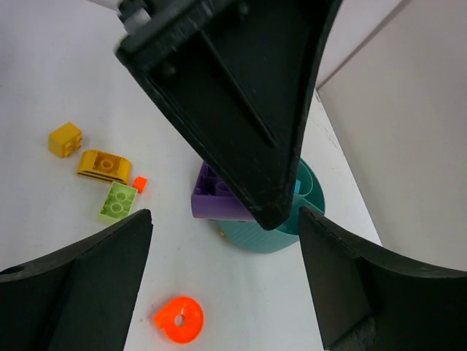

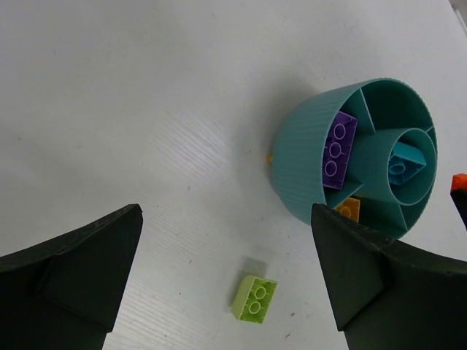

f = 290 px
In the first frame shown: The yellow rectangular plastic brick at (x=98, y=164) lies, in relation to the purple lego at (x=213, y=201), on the left side of it in the image.
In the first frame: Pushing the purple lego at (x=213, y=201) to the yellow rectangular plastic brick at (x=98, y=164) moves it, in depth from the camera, farther
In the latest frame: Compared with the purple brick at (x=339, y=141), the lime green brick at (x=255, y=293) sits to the left in the photo.
